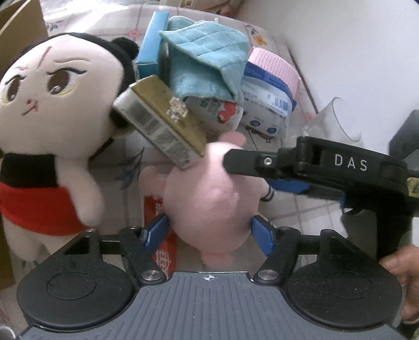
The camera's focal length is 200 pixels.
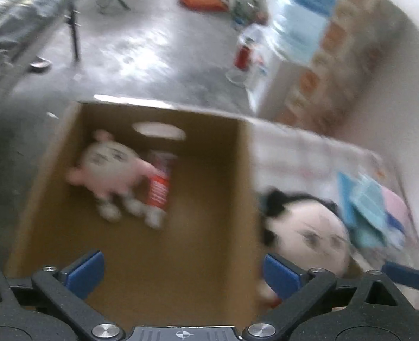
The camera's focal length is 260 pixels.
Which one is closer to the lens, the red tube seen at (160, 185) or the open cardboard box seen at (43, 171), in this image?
The open cardboard box.
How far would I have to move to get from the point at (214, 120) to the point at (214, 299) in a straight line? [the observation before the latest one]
16.5 cm.
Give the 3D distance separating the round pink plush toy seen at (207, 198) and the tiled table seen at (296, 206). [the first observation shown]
16.2 cm.
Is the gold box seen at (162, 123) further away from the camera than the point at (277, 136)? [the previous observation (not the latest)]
No.
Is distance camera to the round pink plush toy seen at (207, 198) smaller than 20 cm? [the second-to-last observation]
Yes.
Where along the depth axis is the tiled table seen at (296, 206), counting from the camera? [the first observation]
24.6 cm.
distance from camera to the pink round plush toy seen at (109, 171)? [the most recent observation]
36.6 cm.
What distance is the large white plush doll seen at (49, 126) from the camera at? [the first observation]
9.2 cm.
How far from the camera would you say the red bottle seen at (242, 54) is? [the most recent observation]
136.3 cm.
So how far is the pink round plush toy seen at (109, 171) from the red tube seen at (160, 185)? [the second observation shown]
8.7 cm.
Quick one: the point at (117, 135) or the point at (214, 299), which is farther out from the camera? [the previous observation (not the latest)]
The point at (117, 135).
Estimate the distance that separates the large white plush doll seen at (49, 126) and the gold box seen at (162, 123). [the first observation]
7.9 cm.
